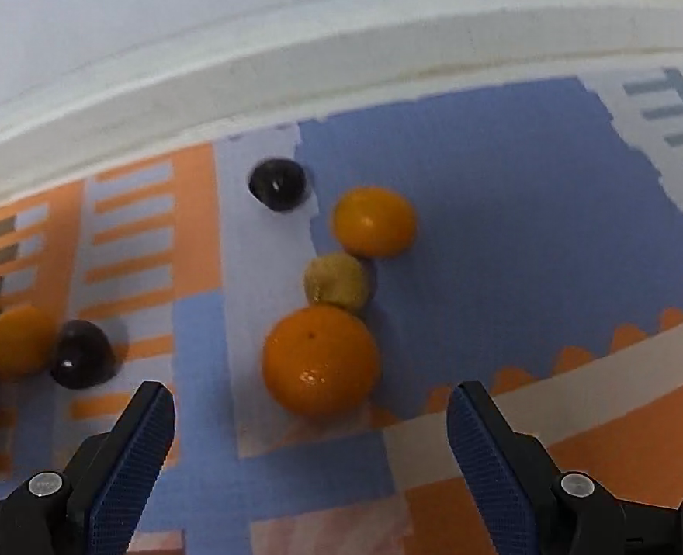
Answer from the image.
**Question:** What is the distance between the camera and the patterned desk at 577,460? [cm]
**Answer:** 15.0

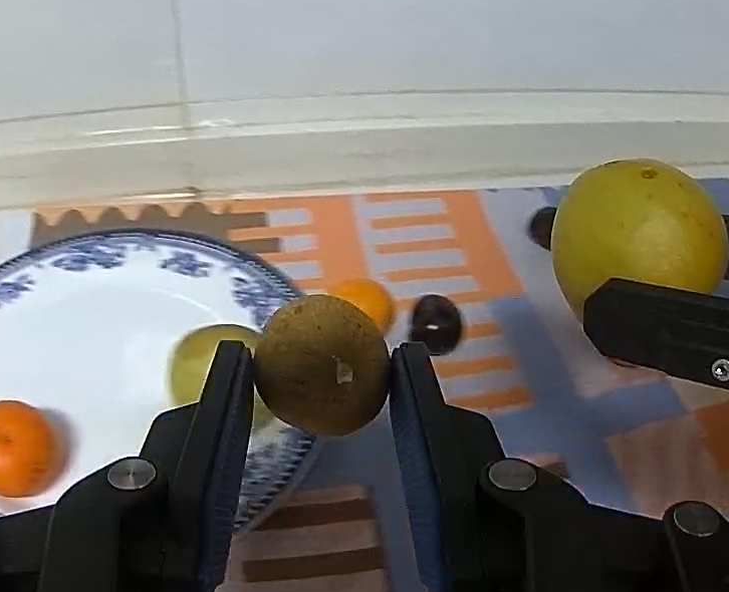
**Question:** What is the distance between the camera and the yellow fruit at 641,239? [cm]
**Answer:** 13.8

